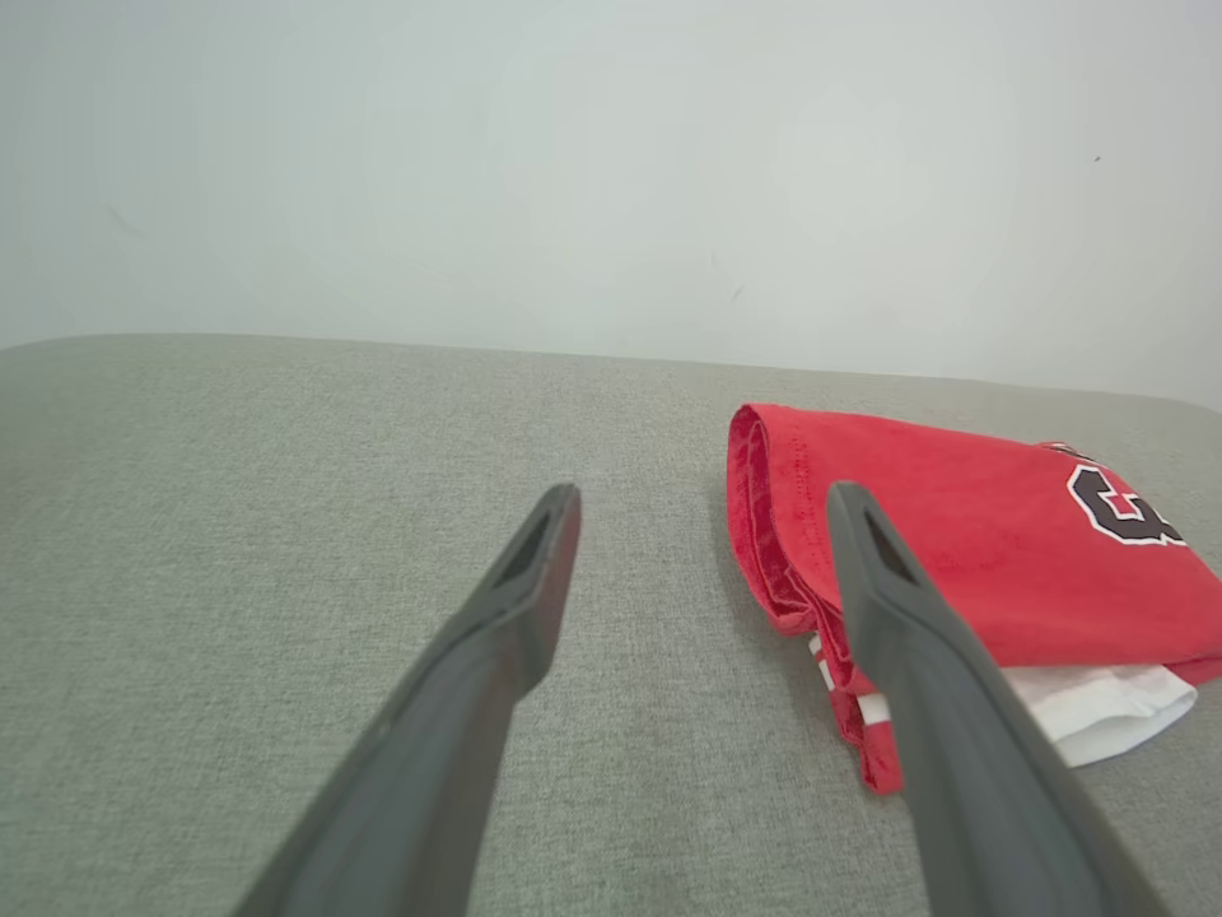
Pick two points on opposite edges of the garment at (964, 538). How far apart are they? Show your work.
Actual size ~ 14.4 cm
Edge pixels: (893, 420), (1096, 758)
Apparent size = sqrt((1096 - 893)**2 + (758 - 420)**2) = 394 px
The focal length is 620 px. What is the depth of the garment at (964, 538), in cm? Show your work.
Depth = focal length * actual size / apparent size = 620 * 14.4 / 394 = 22.7 cm
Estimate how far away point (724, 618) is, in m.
0.23
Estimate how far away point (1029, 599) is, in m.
0.23
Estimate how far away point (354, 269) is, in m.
0.57
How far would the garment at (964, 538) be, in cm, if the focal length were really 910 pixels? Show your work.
Depth = focal length * actual size / apparent size = 910 * 14.4 / 394 = 33.3 cm
